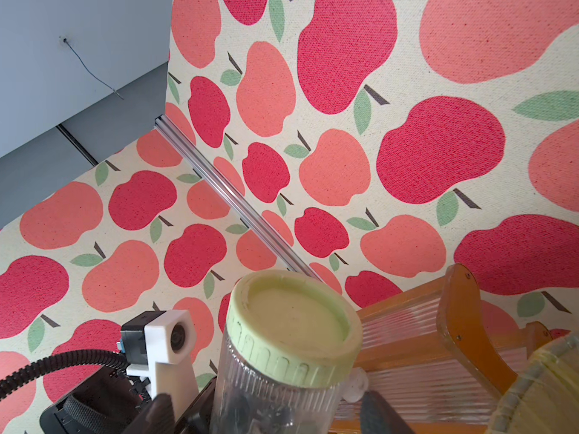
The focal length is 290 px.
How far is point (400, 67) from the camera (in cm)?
39.4
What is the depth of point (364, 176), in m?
0.540
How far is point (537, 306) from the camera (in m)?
0.464
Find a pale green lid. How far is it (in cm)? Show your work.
Position in the image: (293, 325)
Opposite edges: (229, 305), (358, 353)
Size in pixels = √((358 − 229)² + (353 − 305)²) = 138 px
Physical size ≈ 7.0 cm
Distance from the camera = focal length × physical size / size in pixels = 290 × 7.0 / 138 = 14.7 cm
